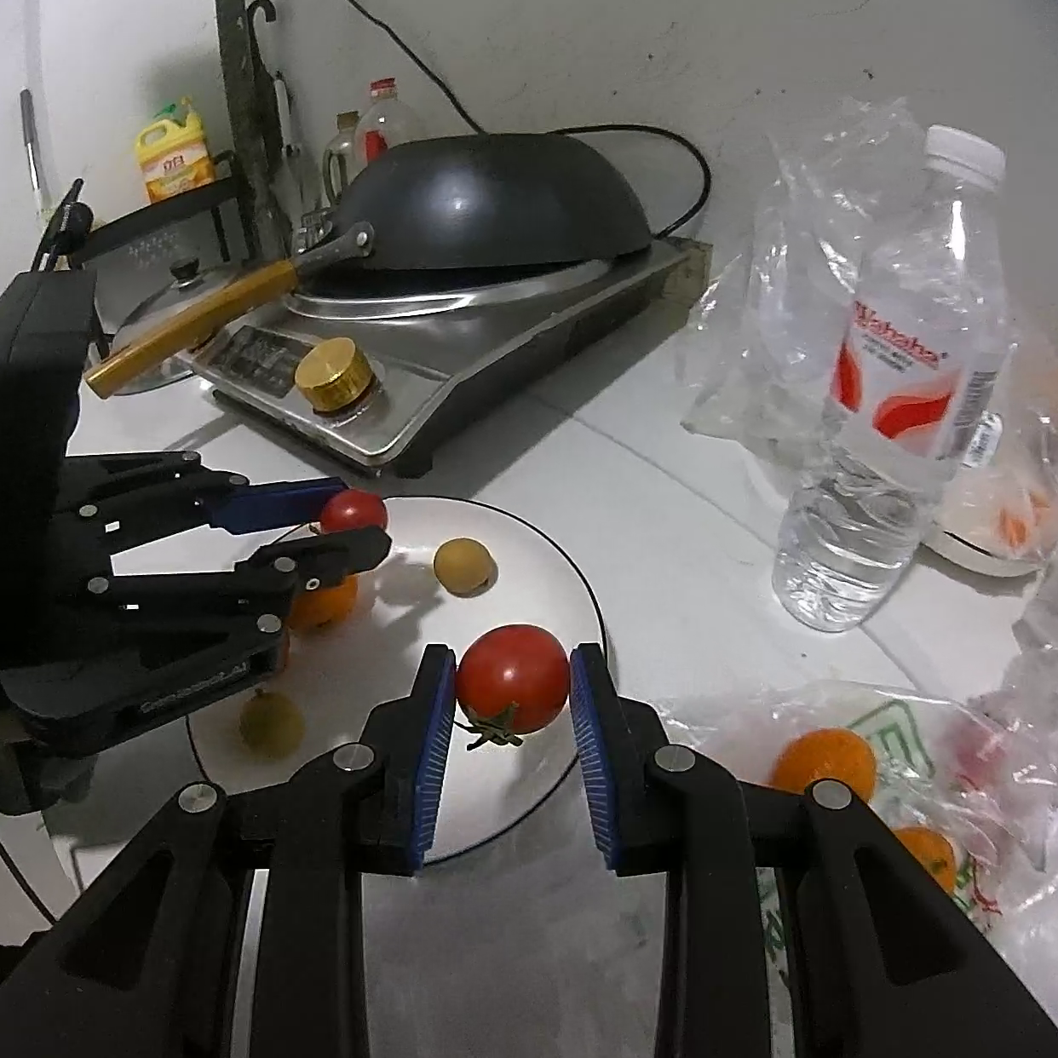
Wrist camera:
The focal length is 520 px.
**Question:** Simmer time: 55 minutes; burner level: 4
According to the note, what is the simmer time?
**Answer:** The simmer time is 55 minutes.

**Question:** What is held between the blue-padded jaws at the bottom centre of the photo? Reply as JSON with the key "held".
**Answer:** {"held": "red tomato"}

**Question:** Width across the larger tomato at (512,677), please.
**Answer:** Approximately 2.8cm

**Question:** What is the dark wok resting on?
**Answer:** The wok is resting on the electric cooktop.

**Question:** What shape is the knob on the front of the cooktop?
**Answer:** The knob is round, like a short cylinder.

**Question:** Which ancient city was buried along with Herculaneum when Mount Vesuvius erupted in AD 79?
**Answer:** Pompeii

